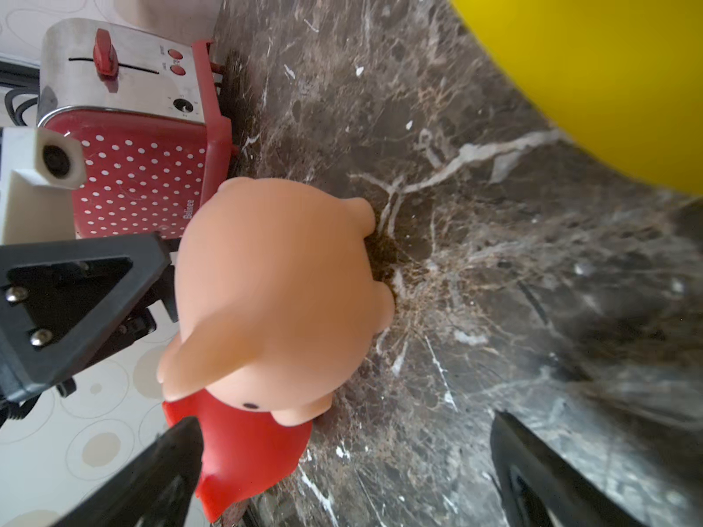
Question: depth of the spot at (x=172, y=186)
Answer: 14.7 in

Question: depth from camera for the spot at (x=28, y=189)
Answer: 6.7 in

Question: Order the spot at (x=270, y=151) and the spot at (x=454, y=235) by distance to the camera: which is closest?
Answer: the spot at (x=454, y=235)

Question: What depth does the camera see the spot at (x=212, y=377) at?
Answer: 4.1 in

